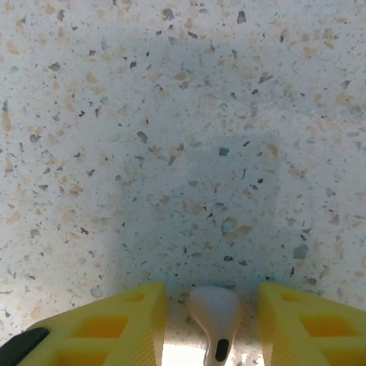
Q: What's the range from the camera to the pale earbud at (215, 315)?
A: 86 mm
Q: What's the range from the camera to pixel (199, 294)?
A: 90 mm
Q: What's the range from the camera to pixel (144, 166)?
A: 95 mm
